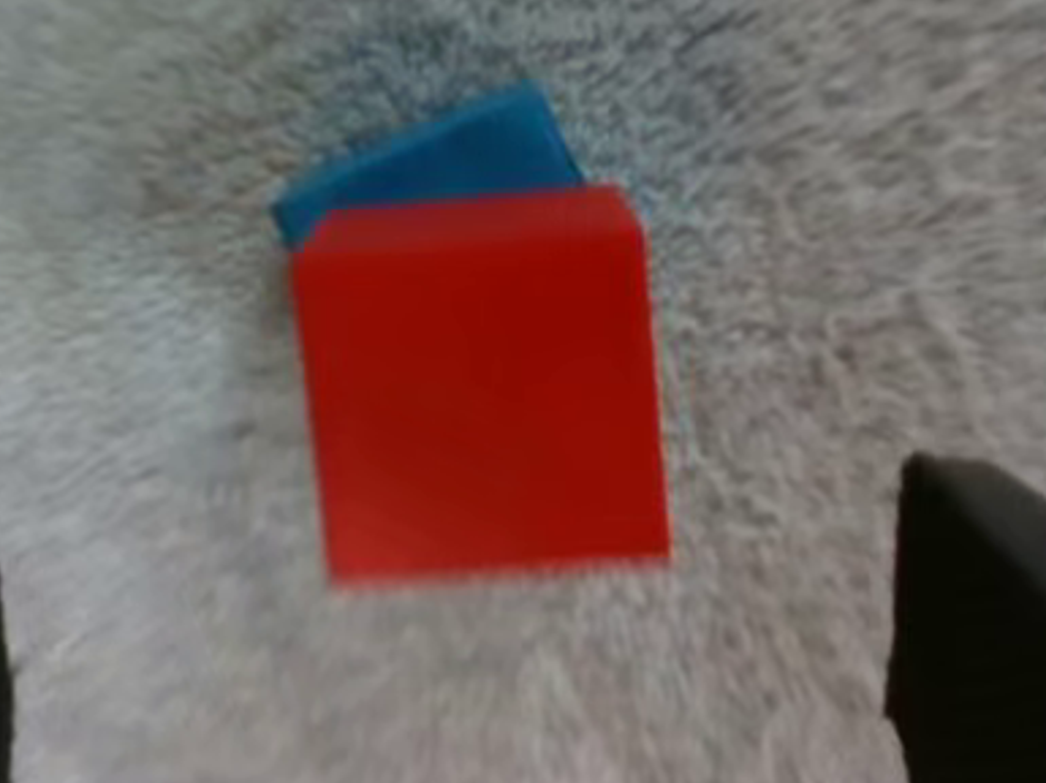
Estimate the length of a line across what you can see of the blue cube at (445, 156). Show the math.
Actual size ≈ 3.5 cm
Opposite edges: (282, 193), (558, 132)
Size in pixels = √((558 - 282)² + (193 - 132)²) = 283 px
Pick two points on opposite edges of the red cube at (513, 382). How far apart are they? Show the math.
Actual size ≈ 3.6 cm
Opposite edges: (311, 401), (652, 370)
Size in pixels = √((652 - 311)² + (401 - 370)²) = 342 px
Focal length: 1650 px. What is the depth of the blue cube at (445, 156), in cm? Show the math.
Distance from the camera = focal length · actual size / size in pixels = 1650 · 3.5 / 283 = 20.4 cm
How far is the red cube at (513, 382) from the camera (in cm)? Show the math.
Distance from the camera = focal length · actual size / size in pixels = 1650 · 3.6 / 342 = 17.4 cm
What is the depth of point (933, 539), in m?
0.110
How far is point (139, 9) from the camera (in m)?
0.238
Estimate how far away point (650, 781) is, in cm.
25.1
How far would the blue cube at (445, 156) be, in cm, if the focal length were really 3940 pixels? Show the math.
Distance from the camera = focal length · actual size / size in pixels = 3940 · 3.5 / 283 = 48.7 cm
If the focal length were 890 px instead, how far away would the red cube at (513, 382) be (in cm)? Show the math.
Distance from the camera = focal length · actual size / size in pixels = 890 · 3.6 / 342 = 9.4 cm
